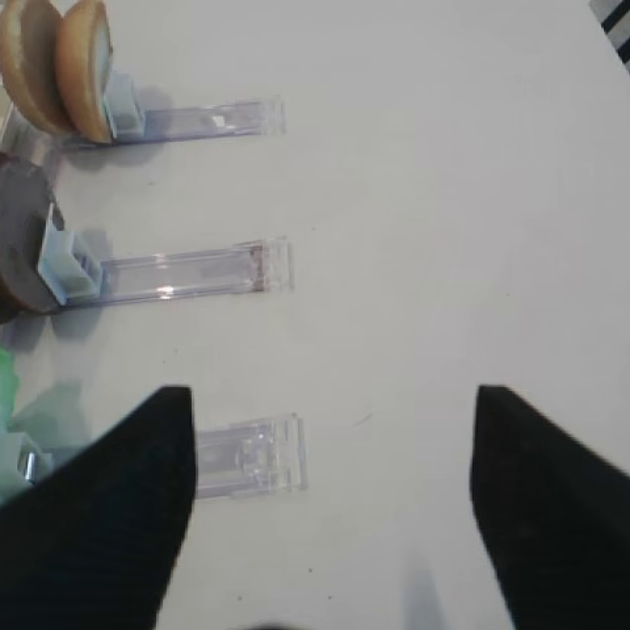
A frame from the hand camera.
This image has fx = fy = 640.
Along the direction of approach, how far does the patties near (4, 248) lie ahead of the tips? 209 millimeters
Tell me whether the patties near (4, 248) is left or right of the end effector. Left
